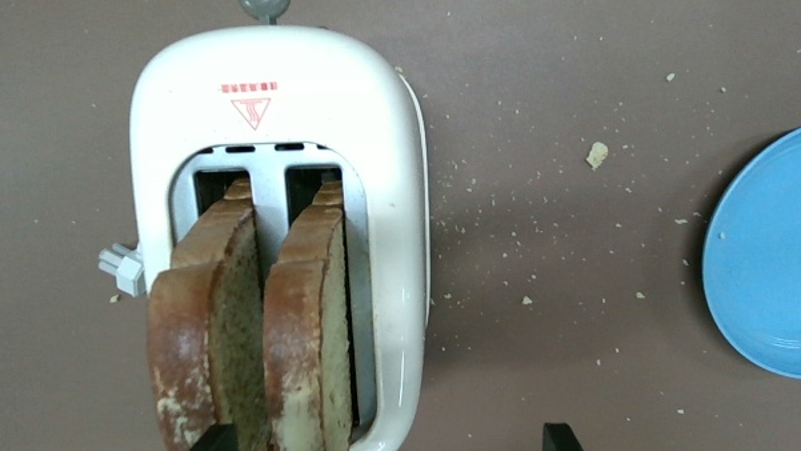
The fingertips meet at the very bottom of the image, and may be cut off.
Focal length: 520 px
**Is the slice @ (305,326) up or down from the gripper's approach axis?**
up

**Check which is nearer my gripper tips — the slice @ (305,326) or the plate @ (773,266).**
the slice

